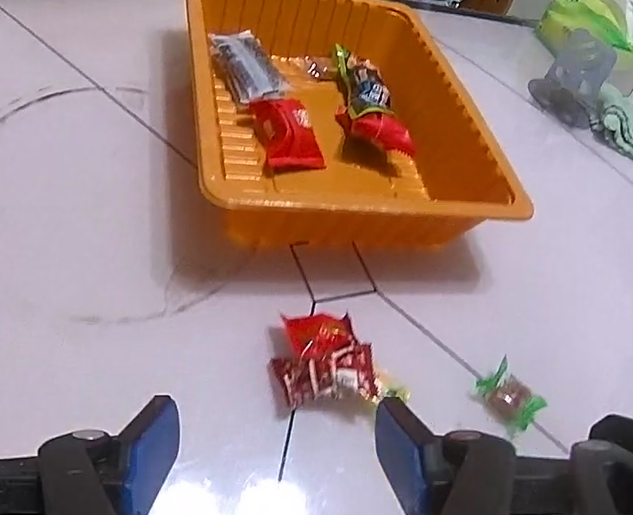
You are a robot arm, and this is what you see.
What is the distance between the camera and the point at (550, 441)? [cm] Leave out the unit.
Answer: 34.7
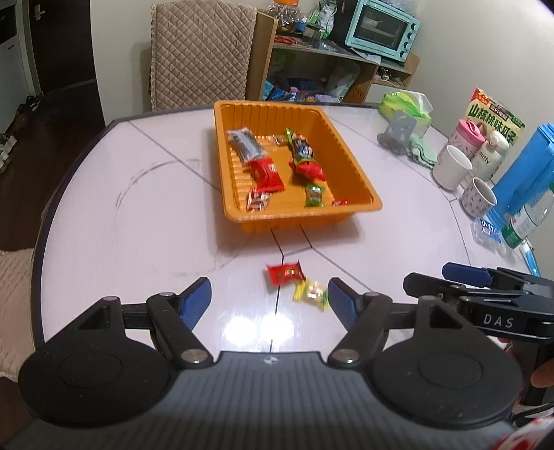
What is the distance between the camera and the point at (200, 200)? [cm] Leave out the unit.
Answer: 37.2
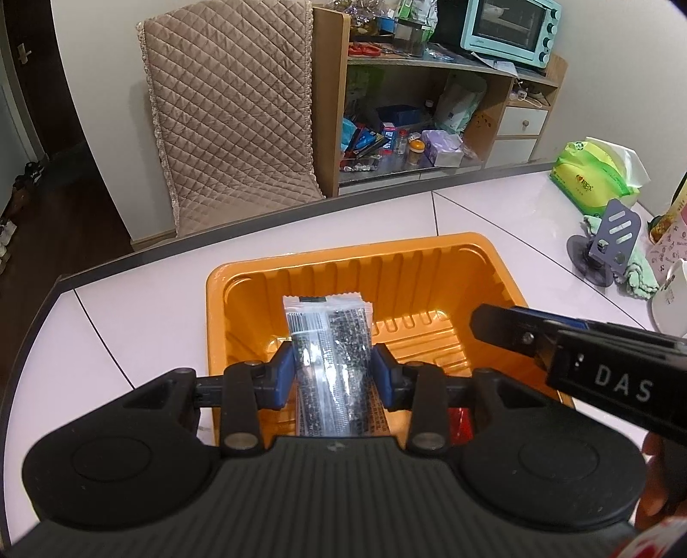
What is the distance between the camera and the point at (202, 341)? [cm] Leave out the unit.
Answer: 24.3
